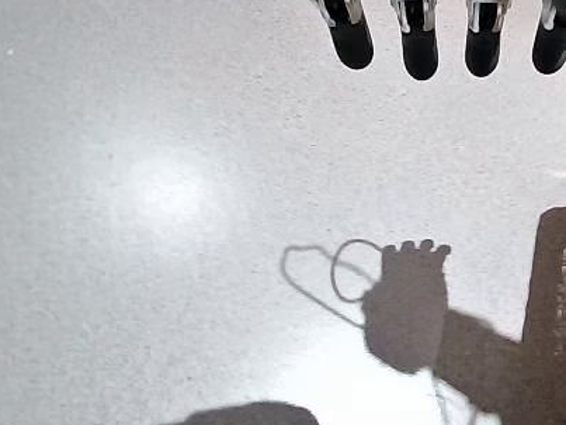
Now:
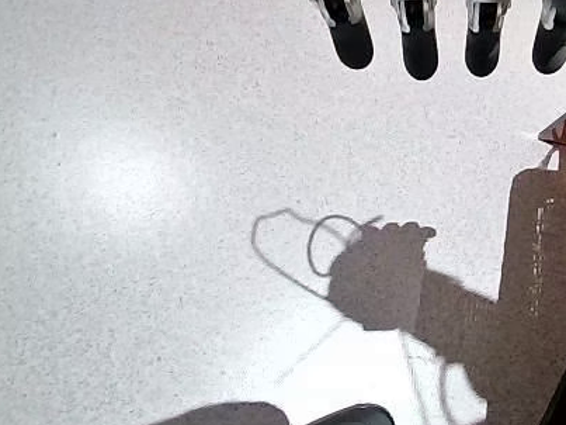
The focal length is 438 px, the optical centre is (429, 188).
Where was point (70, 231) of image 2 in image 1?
[118, 249]
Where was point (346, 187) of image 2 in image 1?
[375, 219]
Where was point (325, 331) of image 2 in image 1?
[346, 362]
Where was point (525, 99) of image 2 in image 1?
[555, 137]
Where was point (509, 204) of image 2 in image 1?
[535, 243]
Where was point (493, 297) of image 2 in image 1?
[516, 338]
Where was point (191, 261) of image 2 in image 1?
[225, 283]
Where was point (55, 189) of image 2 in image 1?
[107, 208]
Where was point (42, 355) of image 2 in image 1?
[82, 366]
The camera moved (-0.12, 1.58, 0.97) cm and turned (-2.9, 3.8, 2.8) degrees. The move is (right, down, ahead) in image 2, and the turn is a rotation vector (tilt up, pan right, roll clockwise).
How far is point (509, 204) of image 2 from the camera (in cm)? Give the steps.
Match in image 1: (535, 243)
Lens distortion: small
Corrected for the turn = (535, 243) rotated by (2.9, -3.8, -2.8) degrees = (506, 216)
Disparity in y = 216 − 204 = 12 px
Pixels from centre = 216 − 188 = 28 px
Depth = (focal length × move down − pixels from centre × move ahead) ÷ disparity = (438 × 1.58 − 28 × 0.97) ÷ 12 = (692.04 − 27.16) ÷ 12 = 664.88 ÷ 12 = 55.4 cm
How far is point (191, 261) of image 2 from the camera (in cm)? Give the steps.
Match in image 1: (225, 283)
Lens distortion: small
Corrected for the turn = (225, 283) rotated by (2.9, -3.8, -2.8) degrees = (195, 274)
Disparity in y = 274 − 261 = 13 px
Pixels from centre = 274 − 188 = 86 px
Depth = (focal length × move down − pixels from centre × move ahead) ÷ disparity = (438 × 1.58 − 86 × 0.97) ÷ 13 = (692.04 − 83.42) ÷ 13 = 608.62 ÷ 13 = 46.8 cm
